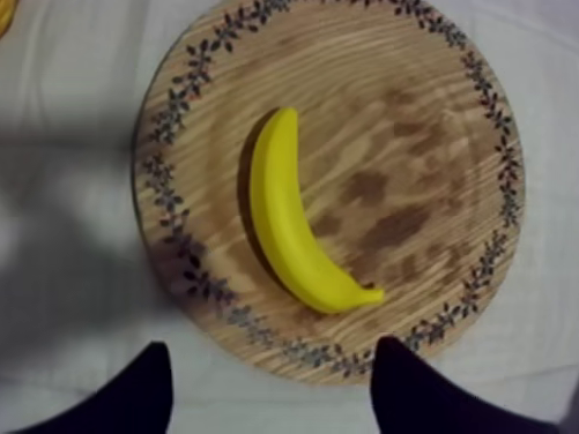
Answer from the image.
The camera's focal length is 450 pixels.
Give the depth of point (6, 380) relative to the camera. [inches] 11.0 inches.
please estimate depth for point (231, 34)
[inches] 12.5 inches.
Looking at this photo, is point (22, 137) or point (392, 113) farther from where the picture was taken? Point (392, 113).
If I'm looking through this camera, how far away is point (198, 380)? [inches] 12.6 inches.
